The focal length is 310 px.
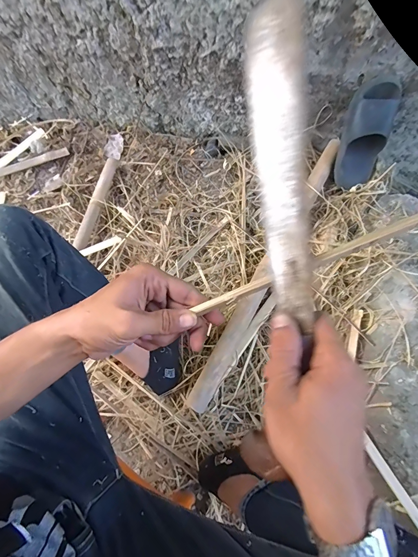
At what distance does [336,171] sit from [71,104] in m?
0.85

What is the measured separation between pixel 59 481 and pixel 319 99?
1.05 meters

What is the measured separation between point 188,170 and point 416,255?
2.216ft

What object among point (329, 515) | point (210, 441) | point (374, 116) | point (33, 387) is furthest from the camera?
point (374, 116)

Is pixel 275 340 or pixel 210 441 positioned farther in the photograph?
pixel 210 441

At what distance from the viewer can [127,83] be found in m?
0.88

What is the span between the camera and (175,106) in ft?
3.07

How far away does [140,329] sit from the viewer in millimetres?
262

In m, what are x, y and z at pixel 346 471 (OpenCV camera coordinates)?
(0.096, 0.134, 0.214)

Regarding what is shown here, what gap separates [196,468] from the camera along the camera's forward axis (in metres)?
0.70

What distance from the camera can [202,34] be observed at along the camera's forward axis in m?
0.75

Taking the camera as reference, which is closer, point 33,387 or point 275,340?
point 275,340

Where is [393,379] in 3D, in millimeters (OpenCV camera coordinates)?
(410, 224, 683)

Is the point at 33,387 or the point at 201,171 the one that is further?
the point at 201,171

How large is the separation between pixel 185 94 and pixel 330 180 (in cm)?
50.2

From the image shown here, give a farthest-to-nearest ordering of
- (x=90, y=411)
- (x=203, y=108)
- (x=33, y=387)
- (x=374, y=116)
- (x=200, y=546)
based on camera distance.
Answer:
(x=203, y=108) → (x=374, y=116) → (x=90, y=411) → (x=200, y=546) → (x=33, y=387)

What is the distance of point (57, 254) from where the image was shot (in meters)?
0.55

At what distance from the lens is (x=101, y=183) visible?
0.92 meters

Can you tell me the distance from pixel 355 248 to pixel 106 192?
842 millimetres

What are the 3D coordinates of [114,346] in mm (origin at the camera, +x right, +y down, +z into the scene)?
(-82, 59, 269)

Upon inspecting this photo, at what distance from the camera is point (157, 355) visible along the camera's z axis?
0.71 metres

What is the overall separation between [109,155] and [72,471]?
874mm

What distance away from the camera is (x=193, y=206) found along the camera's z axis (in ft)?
3.04
